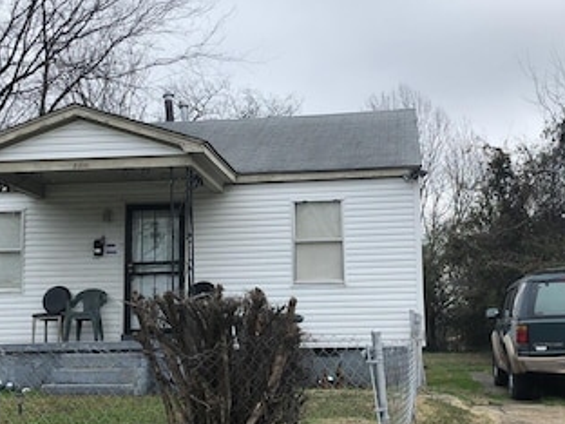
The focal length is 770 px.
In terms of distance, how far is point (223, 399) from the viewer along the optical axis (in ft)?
16.5

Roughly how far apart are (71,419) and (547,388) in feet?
22.0

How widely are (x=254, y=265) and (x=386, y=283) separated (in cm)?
209

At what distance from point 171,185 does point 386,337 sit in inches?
160

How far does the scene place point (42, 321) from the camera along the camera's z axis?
12434mm

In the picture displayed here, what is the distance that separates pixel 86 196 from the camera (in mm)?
12647

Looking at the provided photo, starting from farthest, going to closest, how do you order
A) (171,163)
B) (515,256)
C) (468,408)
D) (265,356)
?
1. (515,256)
2. (171,163)
3. (468,408)
4. (265,356)

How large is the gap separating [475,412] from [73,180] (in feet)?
23.5

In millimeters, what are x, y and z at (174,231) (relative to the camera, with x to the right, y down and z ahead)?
(-1651, 297, 11881)

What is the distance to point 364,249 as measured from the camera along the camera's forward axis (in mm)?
11819

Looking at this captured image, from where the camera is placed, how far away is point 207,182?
458 inches

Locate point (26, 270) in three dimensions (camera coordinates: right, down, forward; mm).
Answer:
(-4156, 962, 12583)

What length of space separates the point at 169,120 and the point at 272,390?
13.8 m

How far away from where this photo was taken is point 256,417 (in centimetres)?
510

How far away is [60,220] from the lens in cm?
1266

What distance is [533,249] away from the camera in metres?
16.9

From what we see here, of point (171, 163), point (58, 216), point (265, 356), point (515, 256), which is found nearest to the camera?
point (265, 356)

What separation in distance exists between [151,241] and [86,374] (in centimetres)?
271

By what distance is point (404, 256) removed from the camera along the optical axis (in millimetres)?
11666

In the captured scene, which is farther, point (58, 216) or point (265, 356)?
point (58, 216)

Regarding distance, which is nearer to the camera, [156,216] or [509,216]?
[156,216]

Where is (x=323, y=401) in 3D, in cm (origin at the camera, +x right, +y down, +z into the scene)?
(44, 205, 823)

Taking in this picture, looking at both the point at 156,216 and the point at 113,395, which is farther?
the point at 156,216
